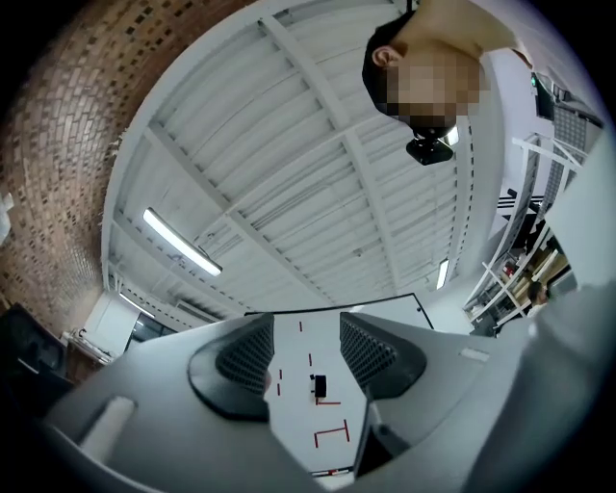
Need the closer of pixel (x=363, y=154) and pixel (x=192, y=195) to the camera. Reply in plain English. Checking pixel (x=363, y=154) against pixel (x=192, y=195), the one with less depth is pixel (x=363, y=154).
Need the closer of pixel (x=220, y=179) and pixel (x=372, y=291) to the camera. Reply in plain English. Checking pixel (x=220, y=179) against pixel (x=372, y=291), the one with less depth is pixel (x=220, y=179).
Need the closer of pixel (x=400, y=130) and pixel (x=338, y=261) to the camera. Reply in plain English. Checking pixel (x=400, y=130) against pixel (x=338, y=261), the one with less depth is pixel (x=400, y=130).
For this image, determine the depth of pixel (x=291, y=246). Reply in plain English. Seen from the camera, pixel (x=291, y=246) lies at a depth of 2.18 m.
So how far is pixel (x=400, y=130) from pixel (x=338, y=261)? Reply in plain English. As the crow flies, pixel (x=400, y=130) to pixel (x=338, y=261) is 2.11 m.
How far off is pixel (x=363, y=154) from pixel (x=192, y=195)? Reply in plain English. Measured in 3D, the distance from pixel (x=192, y=195) to pixel (x=363, y=154) is 2.08 m.
